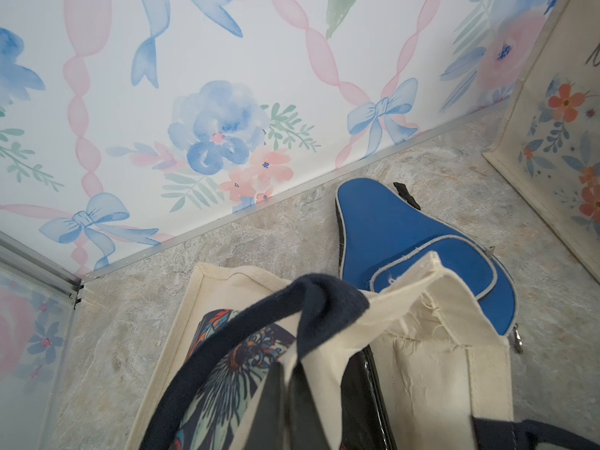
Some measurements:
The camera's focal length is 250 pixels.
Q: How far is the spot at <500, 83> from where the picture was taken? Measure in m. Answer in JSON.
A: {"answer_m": 0.546}
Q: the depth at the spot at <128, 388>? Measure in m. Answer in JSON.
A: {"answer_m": 0.330}
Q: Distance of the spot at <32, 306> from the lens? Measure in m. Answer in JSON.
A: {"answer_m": 0.408}
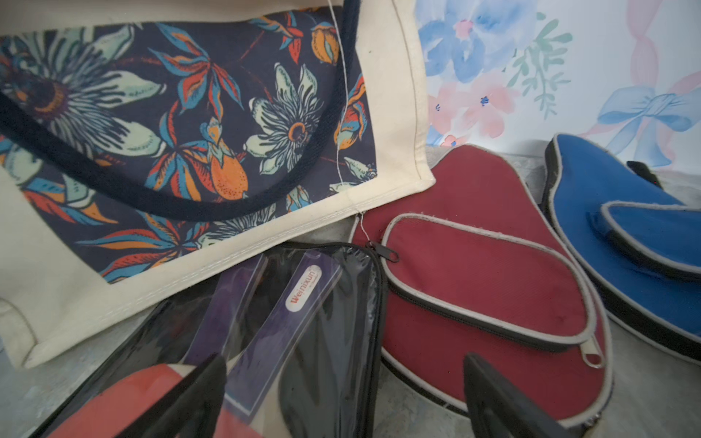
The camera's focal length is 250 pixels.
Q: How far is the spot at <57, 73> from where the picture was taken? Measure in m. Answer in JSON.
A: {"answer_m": 0.124}
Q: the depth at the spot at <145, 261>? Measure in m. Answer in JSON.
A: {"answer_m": 0.175}
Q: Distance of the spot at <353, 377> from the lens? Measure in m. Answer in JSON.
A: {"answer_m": 0.132}
